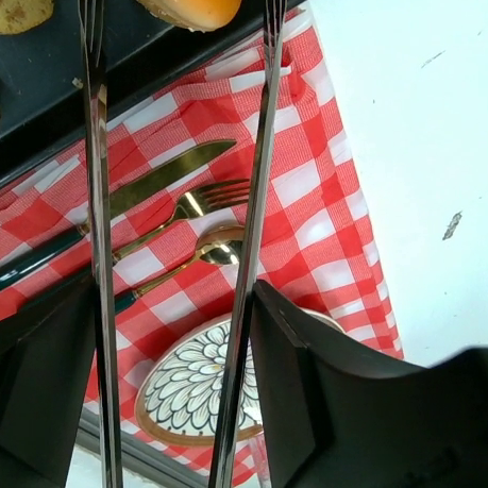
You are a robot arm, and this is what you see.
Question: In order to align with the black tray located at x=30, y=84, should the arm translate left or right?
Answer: Left

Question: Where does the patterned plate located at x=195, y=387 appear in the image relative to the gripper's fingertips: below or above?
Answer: Below

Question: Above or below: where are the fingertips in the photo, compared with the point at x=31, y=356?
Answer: Above

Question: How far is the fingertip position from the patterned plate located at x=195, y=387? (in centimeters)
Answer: Roughly 29.3 centimeters

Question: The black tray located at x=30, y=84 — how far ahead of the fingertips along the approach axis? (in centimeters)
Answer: Roughly 11.6 centimeters

